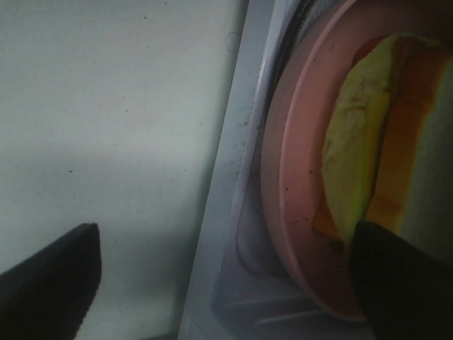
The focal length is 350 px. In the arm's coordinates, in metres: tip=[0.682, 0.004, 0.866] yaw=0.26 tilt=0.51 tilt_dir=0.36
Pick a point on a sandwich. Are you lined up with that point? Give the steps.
Sandwich: pixel (368, 142)
Where the gripper would land: (128, 154)
Gap right in the image ≈ 0.123 m
Gap up in the image ≈ 0.010 m
Image right, in the arm's axes = (cos(yaw), sin(yaw)) = (cos(0.26), sin(0.26)) = (0.966, 0.257)
Image up, in the arm's axes = (-sin(yaw), cos(yaw)) = (-0.257, 0.966)
Move = gap right · image right + gap up · image up = 0.123 · (0.966, 0.257) + 0.010 · (-0.257, 0.966) = (0.116, 0.041) m
New position = tip + move = (0.682, 0.004) + (0.116, 0.041) = (0.798, 0.045) m
Length of the move = √(0.116² + 0.041²) = 0.123 m
Lined up (within 0.02 m)? 0.123 ≥ 0.02, so no
